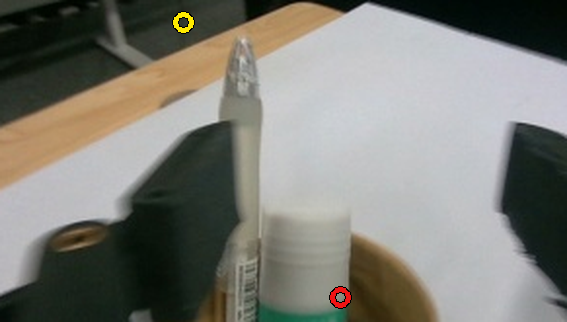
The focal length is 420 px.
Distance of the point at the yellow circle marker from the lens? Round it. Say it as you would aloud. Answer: One hundred ninety-one centimetres
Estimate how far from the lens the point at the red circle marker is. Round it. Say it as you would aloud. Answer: Eleven centimetres
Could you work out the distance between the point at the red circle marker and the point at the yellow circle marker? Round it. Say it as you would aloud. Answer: One hundred ninety-six centimetres
